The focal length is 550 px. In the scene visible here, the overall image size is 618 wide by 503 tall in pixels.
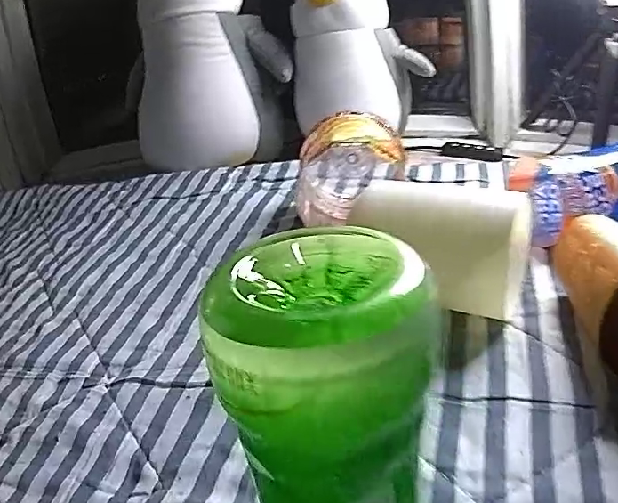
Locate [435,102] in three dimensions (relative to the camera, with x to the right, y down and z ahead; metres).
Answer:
(0.155, -0.195, 0.675)

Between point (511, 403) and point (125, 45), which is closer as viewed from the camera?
point (511, 403)

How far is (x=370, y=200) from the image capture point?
12.52 inches

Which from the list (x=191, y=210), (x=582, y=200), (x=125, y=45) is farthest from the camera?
(x=125, y=45)

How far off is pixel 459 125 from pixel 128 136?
495 millimetres

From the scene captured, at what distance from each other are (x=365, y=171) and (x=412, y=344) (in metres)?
0.268

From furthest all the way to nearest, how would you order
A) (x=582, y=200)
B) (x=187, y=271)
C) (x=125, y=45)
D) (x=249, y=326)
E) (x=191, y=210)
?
(x=125, y=45) > (x=191, y=210) > (x=187, y=271) > (x=582, y=200) > (x=249, y=326)

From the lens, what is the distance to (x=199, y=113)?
1.954 feet

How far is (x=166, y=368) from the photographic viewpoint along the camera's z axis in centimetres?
31.3

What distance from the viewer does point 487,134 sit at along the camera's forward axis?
0.631 meters

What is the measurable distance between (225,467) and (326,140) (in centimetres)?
24.9

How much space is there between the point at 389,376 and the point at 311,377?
0.78 inches

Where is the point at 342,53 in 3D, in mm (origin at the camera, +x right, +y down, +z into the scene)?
(31, -212, 556)

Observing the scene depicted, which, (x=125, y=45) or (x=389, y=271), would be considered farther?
(x=125, y=45)

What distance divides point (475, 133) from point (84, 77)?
586mm

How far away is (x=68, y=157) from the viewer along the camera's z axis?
851 mm

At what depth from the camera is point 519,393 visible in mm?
251

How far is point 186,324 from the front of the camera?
0.353 metres

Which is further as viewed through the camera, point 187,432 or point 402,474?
point 187,432

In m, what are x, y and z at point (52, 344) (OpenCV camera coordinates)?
(-0.186, 0.058, 0.361)

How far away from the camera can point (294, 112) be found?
631 mm

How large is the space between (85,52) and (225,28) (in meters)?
0.324

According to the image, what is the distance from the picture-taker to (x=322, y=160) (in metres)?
0.387
